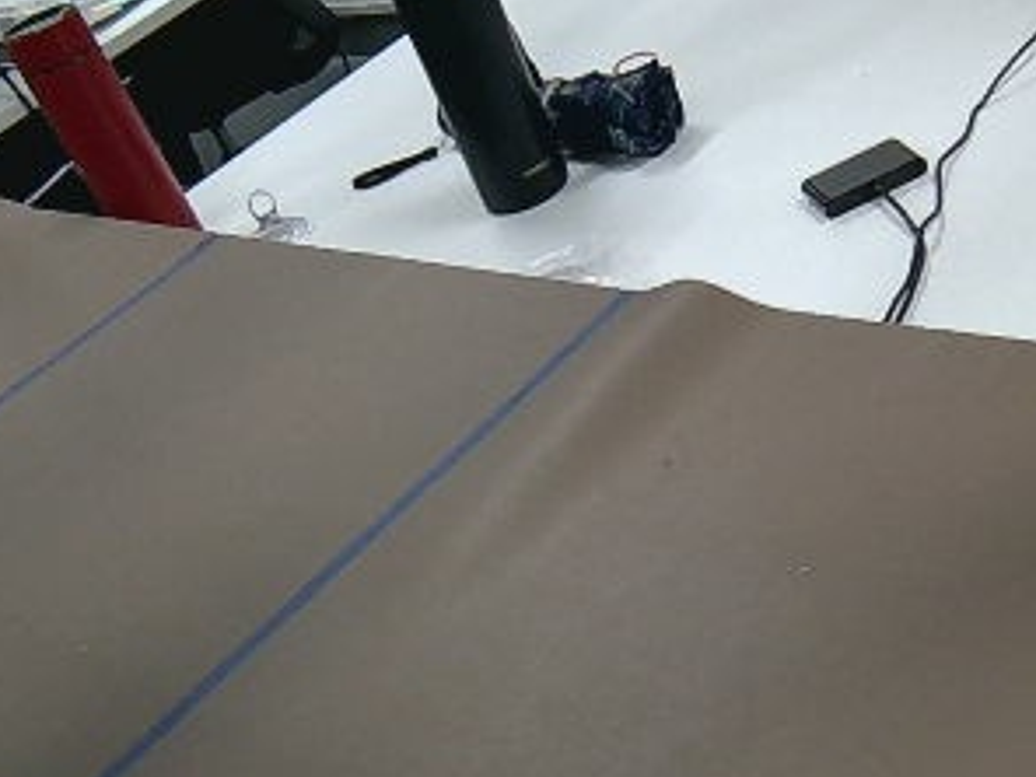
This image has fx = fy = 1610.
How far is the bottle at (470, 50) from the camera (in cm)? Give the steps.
Actual span ~ 7.1 cm
Edges: (423, 71), (513, 32)
Span in pixels = sqrt((513 - 423)**2 + (71 - 32)**2) = 98 px
Depth = focal length * actual span / span in pixels = 1610 * 7.1 / 98 = 116.6 cm
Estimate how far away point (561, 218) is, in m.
1.193
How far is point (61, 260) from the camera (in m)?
1.183
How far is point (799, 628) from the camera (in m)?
0.607
